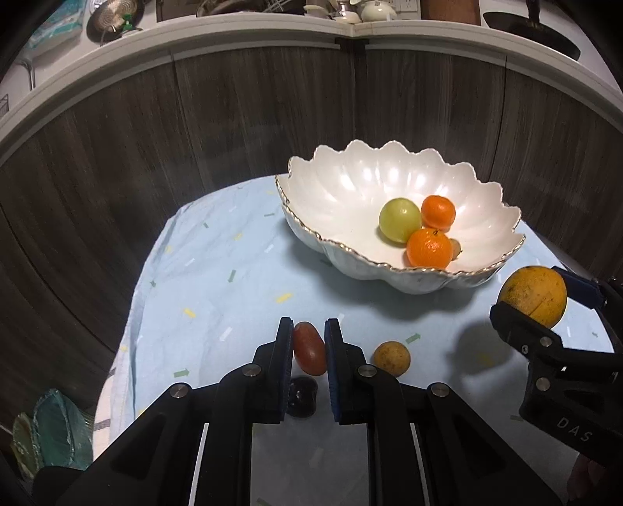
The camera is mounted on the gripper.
I'd like the distance from the camera to the scalloped white bowl at [339, 195].
=> 324 mm
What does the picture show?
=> A black gripper holds a small reddish-brown oval fruit over a pale blue cloth, near a scalloped white bowl with fruit in it and a few other fruits.
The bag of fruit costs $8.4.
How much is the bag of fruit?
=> The bag of fruit costs $8.4.
How far do you reckon point [109, 260] is from point [415, 279]?
=> 501 mm
Tell me whether the pale blue cloth at [218, 272] is closer to the camera than the small reddish-brown oval fruit at [309, 354].
=> nope
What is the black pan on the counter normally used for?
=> Cooking or frying food.
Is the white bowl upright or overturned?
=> The white bowl is upright.
